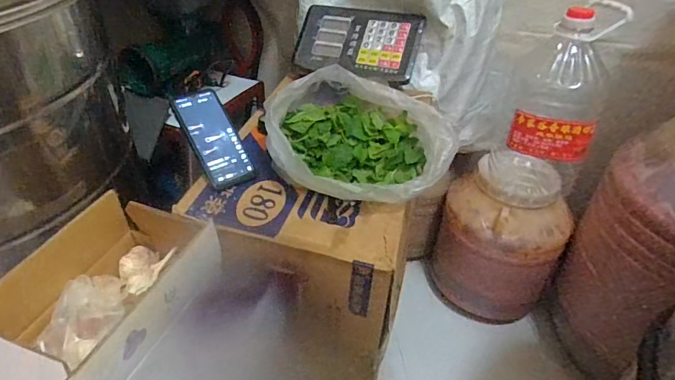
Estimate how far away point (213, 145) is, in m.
0.668
